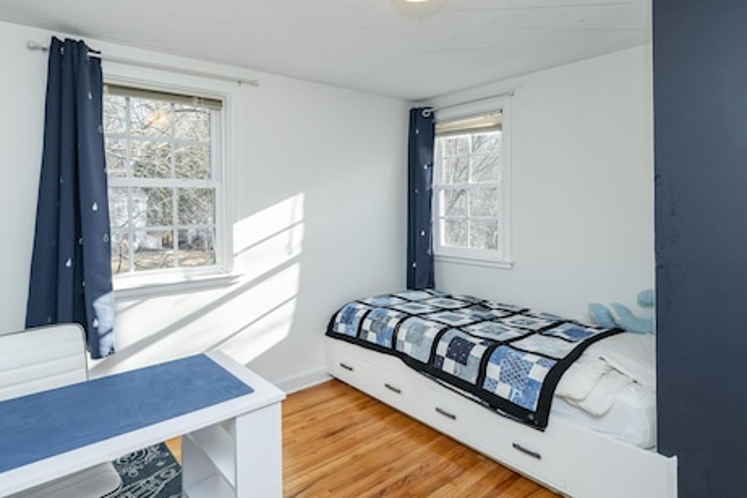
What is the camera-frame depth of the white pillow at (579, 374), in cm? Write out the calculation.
Opposite edges: (599, 357), (562, 397)
Real span across the view ≈ 25.9 cm
Apparent span = sqrt((599 - 562)^2 + (397 - 357)^2) = 54 px
Focal length ≈ 430 px
Depth = focal length * real span / apparent span = 430 * 25.9 / 54 = 206.2 cm
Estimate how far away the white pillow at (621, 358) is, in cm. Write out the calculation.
Opposite edges: (589, 347), (656, 387)
Real span across the view ≈ 39.4 cm
Apparent span = sqrt((656 - 589)^2 + (387 - 347)^2) = 78 px
Depth = focal length * real span / apparent span = 430 * 39.4 / 78 = 217.2 cm
